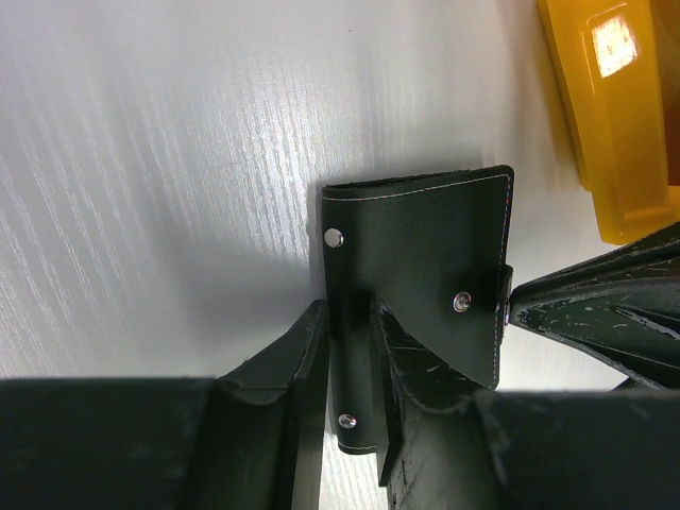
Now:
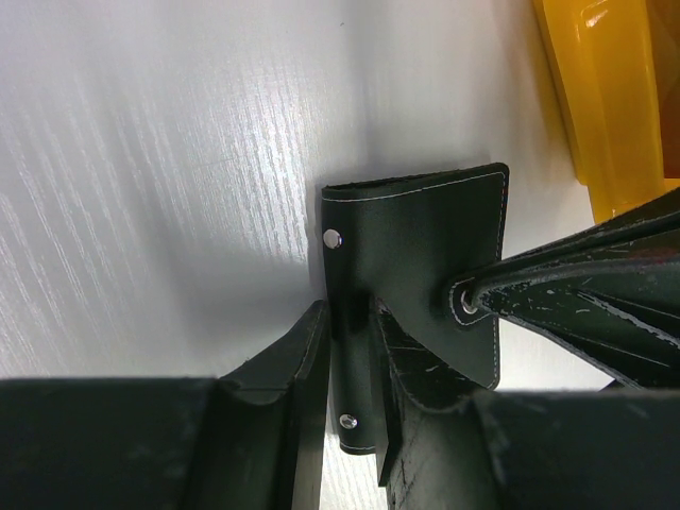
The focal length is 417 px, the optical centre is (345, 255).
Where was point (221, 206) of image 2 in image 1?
[228, 209]
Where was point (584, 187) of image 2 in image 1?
[589, 193]
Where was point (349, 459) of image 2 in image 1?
[349, 459]
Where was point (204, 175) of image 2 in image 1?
[212, 178]
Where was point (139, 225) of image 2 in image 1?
[148, 227]
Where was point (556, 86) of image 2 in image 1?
[561, 93]
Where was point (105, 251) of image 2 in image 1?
[115, 251]
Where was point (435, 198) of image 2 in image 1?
[439, 203]
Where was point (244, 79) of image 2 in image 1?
[253, 84]
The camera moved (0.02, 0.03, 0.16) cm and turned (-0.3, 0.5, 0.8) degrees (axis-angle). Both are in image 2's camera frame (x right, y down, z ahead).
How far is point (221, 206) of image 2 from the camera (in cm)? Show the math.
Match in image 1: (228, 209)
Lens distortion: small
Without the rotation = (228, 209) rotated by (0.3, -0.5, -0.8) degrees = (223, 208)
Shift in x = 223 - 221 = 2 px, too small to triangulate
Depth ~ 12.3 cm
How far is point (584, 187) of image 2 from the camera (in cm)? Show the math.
Match in image 1: (589, 193)
Lens distortion: small
Without the rotation = (589, 193) rotated by (0.3, -0.5, -0.8) degrees = (583, 188)
Shift in x = 583 - 584 = -1 px, too small to triangulate
Depth ~ 22.4 cm
